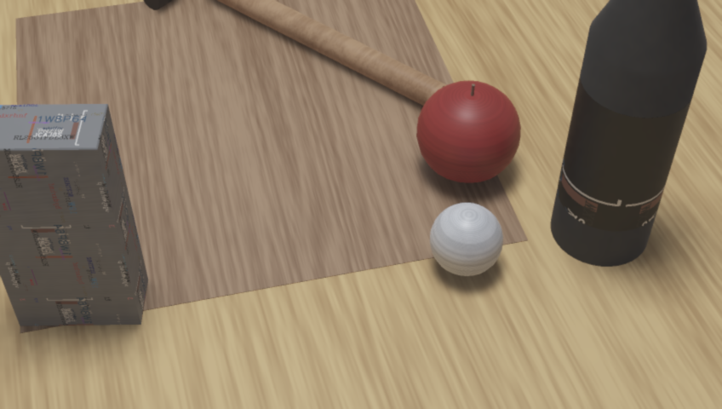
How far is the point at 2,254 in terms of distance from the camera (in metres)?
0.679

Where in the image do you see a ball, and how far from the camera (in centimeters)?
(466,239), 73.2 centimeters

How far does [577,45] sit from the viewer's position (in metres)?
0.966

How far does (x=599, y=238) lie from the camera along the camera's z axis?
2.482ft

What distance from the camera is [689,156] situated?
86.2 cm

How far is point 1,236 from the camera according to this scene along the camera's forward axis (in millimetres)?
667

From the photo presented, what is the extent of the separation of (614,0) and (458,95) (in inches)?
6.86

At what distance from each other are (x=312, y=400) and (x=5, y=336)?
22.6 centimetres

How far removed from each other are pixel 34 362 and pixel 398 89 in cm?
38.4

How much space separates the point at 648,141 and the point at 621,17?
0.296ft

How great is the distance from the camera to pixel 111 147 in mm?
648

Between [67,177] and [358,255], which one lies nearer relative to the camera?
[67,177]

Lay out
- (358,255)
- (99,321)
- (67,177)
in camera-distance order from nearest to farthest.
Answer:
(67,177), (99,321), (358,255)

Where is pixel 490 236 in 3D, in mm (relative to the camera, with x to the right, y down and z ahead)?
(93, 23, 737)

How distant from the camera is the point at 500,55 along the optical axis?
3.133ft

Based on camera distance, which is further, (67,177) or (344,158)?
(344,158)

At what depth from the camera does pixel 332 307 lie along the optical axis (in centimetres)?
75.0

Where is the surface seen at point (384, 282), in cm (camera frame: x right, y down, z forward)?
(1.8, 5.8, 76.7)
